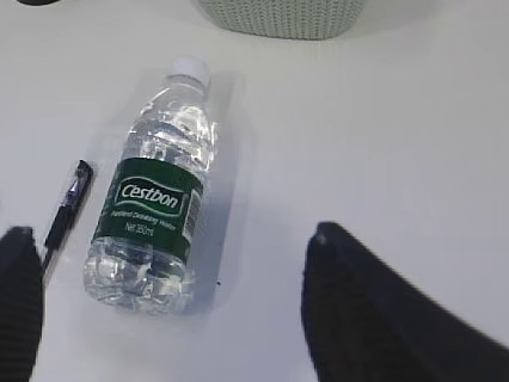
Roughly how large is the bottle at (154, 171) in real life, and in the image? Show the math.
Real span: about 16.0 cm
Edge pixels: (132, 309), (171, 73)
Span in pixels = sqrt((171 - 132)^2 + (309 - 73)^2) = 239 px
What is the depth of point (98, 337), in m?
0.37
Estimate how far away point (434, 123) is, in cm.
40.3
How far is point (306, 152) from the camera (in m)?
0.41
